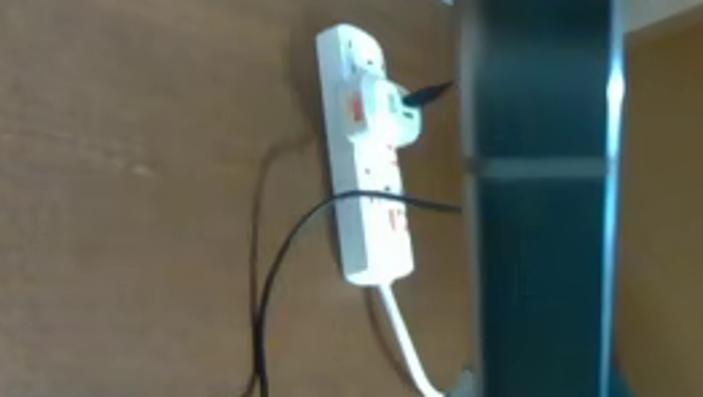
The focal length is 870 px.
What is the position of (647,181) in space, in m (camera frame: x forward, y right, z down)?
(1.004, 0.352, -0.018)

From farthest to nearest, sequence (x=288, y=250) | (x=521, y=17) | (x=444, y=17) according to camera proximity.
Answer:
1. (x=444, y=17)
2. (x=288, y=250)
3. (x=521, y=17)

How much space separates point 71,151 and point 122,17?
0.331 feet

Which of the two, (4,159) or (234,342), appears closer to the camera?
(4,159)

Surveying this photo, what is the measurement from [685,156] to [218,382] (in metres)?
0.639

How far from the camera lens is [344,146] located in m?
0.682

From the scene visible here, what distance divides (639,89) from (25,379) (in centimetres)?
78.4

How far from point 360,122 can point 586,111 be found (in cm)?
62.3

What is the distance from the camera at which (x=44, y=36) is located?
0.524m

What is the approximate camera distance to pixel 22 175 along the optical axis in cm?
49.3

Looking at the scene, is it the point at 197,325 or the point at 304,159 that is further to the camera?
the point at 304,159

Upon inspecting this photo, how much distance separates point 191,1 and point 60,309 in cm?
23.3

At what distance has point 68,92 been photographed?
527 millimetres

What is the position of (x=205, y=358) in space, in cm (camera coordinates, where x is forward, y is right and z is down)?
(55.0, -8.1, 9.1)

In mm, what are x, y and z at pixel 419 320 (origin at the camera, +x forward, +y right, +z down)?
(729, 58, 99)

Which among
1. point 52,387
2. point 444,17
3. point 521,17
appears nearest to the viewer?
point 521,17

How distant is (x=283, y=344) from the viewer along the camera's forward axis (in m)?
0.603

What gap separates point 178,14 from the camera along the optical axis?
0.608 meters

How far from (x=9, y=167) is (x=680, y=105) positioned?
0.751 meters

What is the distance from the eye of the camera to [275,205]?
0.631 m

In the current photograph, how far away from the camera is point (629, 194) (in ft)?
3.347

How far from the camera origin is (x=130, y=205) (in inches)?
21.23

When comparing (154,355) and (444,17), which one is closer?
(154,355)
